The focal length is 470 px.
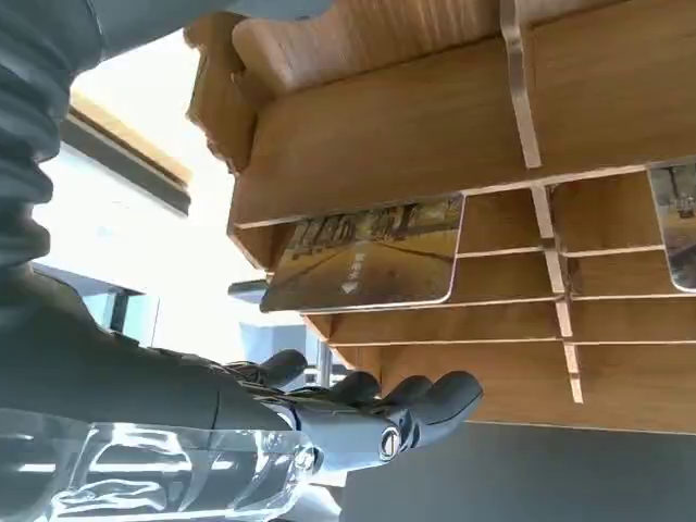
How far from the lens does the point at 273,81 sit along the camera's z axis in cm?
17.5

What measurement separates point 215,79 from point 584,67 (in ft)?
0.392

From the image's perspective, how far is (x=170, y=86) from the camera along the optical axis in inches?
9.05

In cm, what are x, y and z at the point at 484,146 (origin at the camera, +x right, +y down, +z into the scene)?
(3.8, -3.2, 12.9)

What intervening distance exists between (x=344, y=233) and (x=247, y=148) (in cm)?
6.2

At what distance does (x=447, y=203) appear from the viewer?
0.130m

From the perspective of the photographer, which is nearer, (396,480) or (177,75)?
(177,75)

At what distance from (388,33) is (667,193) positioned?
0.314ft

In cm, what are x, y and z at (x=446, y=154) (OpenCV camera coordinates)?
(2.8, -3.0, 13.4)

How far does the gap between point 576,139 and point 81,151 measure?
0.239m

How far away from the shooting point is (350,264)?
129mm

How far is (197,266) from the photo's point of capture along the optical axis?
501mm

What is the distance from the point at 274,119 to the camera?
0.177 metres

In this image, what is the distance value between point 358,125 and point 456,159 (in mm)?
39

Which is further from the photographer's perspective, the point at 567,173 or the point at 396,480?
the point at 396,480

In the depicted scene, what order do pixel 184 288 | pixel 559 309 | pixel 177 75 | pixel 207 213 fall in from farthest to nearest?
pixel 184 288 > pixel 207 213 > pixel 177 75 > pixel 559 309

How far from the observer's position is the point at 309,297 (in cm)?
12.6

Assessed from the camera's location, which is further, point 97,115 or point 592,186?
point 97,115

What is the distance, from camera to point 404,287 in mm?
114

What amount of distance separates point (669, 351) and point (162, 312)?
12.106 feet

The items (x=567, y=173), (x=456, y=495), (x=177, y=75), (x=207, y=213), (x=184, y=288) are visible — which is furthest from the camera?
(x=184, y=288)

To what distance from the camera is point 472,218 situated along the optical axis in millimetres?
154

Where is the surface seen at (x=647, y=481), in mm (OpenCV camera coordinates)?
(167, 123, 253)
